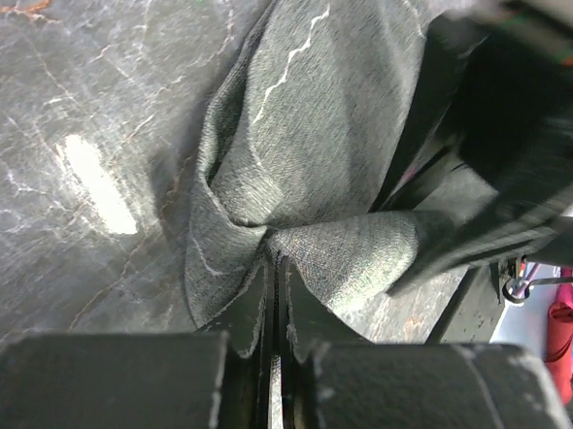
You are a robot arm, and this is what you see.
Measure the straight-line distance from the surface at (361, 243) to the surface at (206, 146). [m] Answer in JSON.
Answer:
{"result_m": 0.078}
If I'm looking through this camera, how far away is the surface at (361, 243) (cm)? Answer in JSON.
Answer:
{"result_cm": 16.7}
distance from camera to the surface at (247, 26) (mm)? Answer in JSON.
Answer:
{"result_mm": 150}
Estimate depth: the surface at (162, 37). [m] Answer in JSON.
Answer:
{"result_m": 0.126}
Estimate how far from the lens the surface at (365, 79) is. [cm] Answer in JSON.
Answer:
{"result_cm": 21.2}
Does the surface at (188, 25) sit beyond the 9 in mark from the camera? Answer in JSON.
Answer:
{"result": false}
